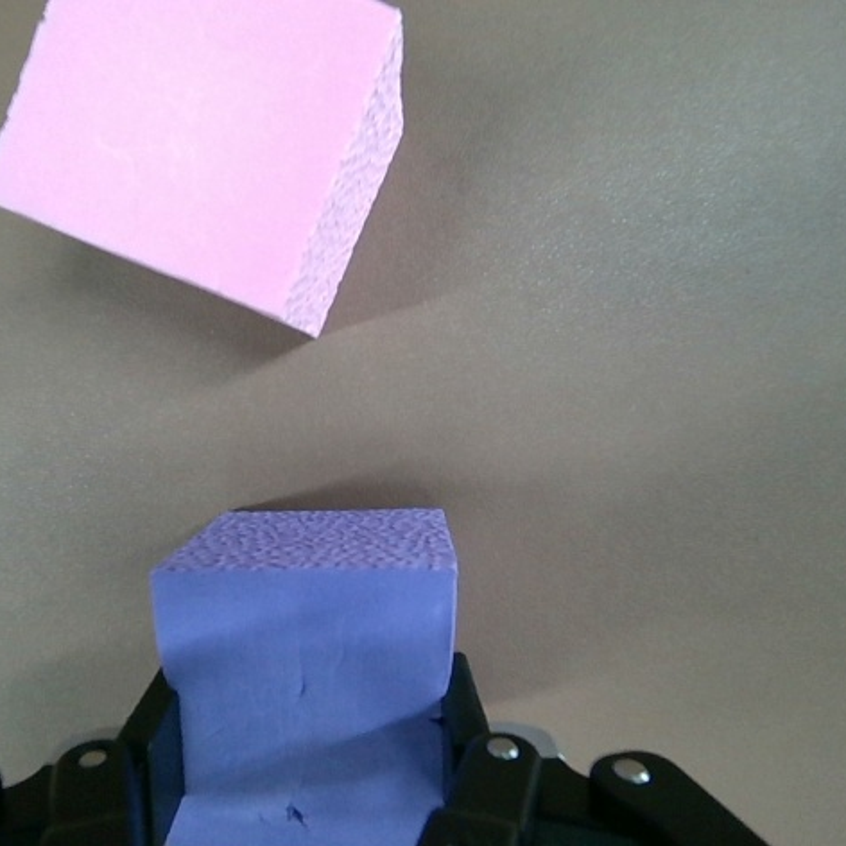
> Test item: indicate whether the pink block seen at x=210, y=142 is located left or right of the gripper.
Left
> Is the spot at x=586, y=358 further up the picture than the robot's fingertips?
Yes
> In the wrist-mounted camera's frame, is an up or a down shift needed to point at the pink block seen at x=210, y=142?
Up
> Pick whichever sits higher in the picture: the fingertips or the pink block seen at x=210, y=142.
The pink block seen at x=210, y=142
